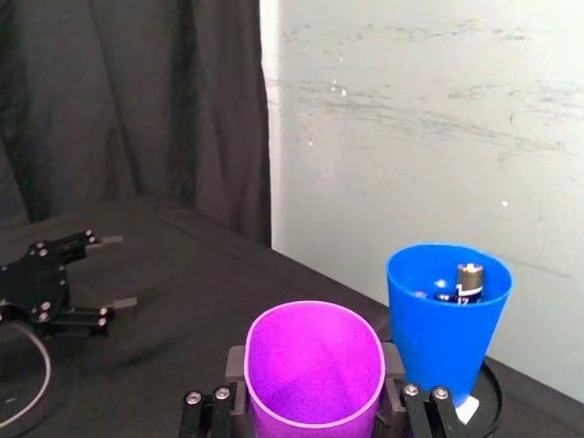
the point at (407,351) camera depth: 22.6 cm
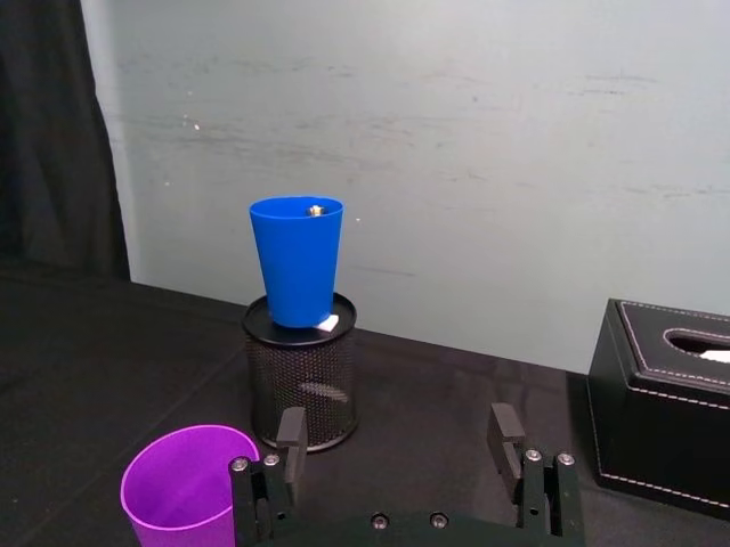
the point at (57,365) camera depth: 42.9 cm
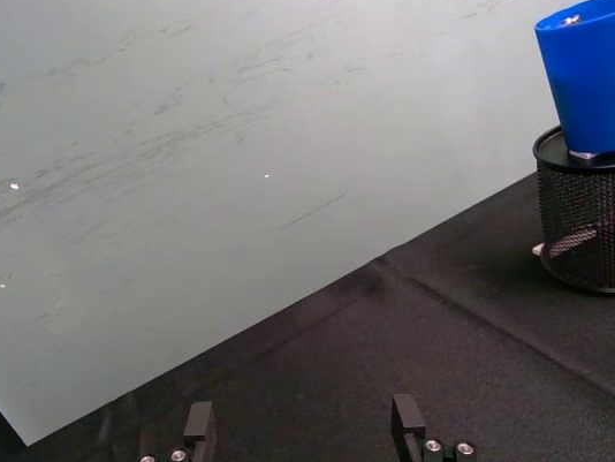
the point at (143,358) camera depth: 71.2 cm
